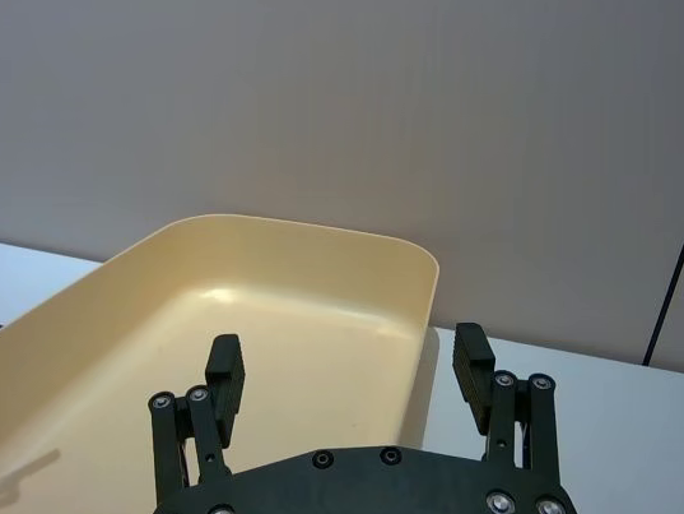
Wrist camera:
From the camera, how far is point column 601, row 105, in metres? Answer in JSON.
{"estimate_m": 0.353}
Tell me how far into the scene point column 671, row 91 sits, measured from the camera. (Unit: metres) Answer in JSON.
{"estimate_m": 0.337}
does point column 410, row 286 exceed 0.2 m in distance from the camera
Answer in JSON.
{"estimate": true}
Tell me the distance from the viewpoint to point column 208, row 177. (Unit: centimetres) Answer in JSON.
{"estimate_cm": 47.5}
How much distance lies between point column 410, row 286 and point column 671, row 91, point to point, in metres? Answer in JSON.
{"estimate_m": 0.239}
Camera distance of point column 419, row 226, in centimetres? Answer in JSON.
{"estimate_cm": 43.6}
